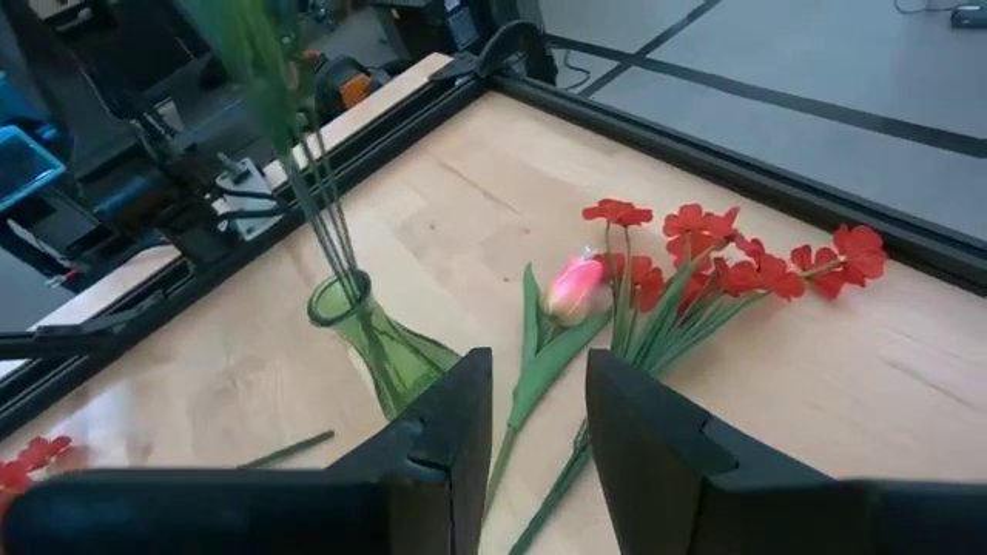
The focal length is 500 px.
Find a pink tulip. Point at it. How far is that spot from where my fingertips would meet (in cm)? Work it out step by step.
Where the fingertips would meet: at (544, 366), depth: about 10.9 cm
Pink tulip: at (576, 289), depth: about 32.7 cm
Forward = object depth - fingertip depth = 32.7 - 10.9 = 21.8 cm
Right of the fingertips: about 4.2 cm
Down from the fingertips: about -1.3 cm
Straight-line distance = sqrt(forward^2 + right^2 + down^2) = sqrt(21.8^2 + 4.2^2 + (-1.3)^2) = 22.2 cm
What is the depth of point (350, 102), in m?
1.742
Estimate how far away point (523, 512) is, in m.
0.287
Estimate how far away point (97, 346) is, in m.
0.502
